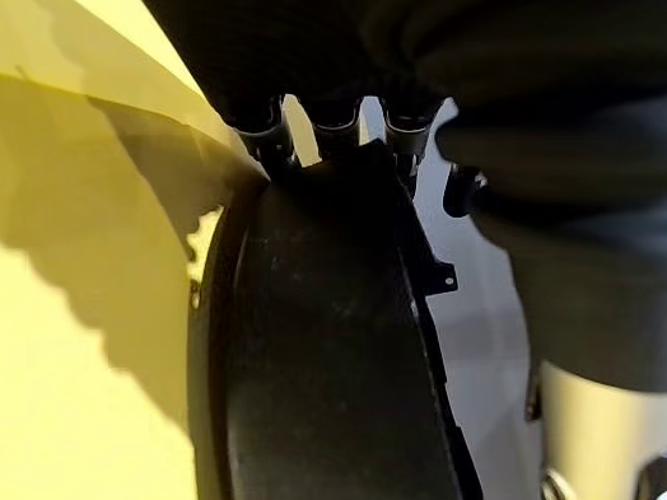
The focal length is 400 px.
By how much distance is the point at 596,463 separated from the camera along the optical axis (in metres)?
0.06

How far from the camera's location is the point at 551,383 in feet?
0.21

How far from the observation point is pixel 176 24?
8.0cm

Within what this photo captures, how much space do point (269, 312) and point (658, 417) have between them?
0.10m

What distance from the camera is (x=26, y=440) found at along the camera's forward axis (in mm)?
78

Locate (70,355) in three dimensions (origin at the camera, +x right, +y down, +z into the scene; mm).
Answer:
(-57, 23, 90)

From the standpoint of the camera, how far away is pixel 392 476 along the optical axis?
9.0 centimetres

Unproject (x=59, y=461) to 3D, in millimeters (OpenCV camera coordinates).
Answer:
(-55, 43, 81)

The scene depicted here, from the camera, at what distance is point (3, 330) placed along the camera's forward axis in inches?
3.25

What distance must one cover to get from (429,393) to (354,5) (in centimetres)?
8.3

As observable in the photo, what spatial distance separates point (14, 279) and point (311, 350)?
0.07 metres

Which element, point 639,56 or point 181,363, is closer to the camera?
point 639,56

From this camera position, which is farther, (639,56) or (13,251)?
(13,251)

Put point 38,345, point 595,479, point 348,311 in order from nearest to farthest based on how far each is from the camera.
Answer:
point 595,479, point 38,345, point 348,311

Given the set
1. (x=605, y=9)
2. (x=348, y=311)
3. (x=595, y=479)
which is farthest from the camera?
(x=348, y=311)

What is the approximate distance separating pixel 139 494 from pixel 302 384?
0.145ft

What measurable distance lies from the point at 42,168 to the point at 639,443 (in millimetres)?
134

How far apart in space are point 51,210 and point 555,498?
126 millimetres

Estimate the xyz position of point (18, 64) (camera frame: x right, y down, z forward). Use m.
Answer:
(-0.076, -0.044, 0.107)

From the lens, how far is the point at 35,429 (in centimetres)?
8.0

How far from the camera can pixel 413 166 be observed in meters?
0.17

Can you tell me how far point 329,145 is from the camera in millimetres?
165

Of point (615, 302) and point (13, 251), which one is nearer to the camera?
point (615, 302)
